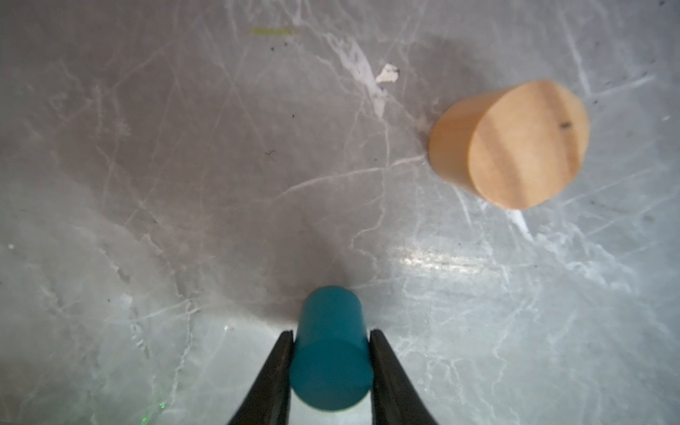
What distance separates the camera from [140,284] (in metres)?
0.113

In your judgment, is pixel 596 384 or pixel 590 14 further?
pixel 596 384

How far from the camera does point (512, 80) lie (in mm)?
84

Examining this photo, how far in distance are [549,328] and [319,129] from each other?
0.133 meters

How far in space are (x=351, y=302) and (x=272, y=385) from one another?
44 millimetres

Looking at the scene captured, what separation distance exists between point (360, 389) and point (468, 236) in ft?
0.227

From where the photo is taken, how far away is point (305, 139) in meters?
0.093

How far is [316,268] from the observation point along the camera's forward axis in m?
0.107

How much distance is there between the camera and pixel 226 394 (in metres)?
0.129

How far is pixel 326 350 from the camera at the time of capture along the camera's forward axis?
81mm

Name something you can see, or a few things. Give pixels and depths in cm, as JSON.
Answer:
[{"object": "held blue cylinder", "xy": [332, 363], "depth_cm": 8.1}, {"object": "tan cylinder", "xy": [509, 144], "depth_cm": 6.1}]

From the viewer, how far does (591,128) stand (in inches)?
3.44

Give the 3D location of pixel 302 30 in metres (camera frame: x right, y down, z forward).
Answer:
(-0.010, -0.058, 0.083)

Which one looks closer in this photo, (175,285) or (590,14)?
(590,14)

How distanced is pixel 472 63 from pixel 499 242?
66mm

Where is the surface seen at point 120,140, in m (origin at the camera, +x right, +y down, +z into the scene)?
(-0.085, -0.026, 0.096)

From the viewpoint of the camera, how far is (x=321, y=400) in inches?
3.33
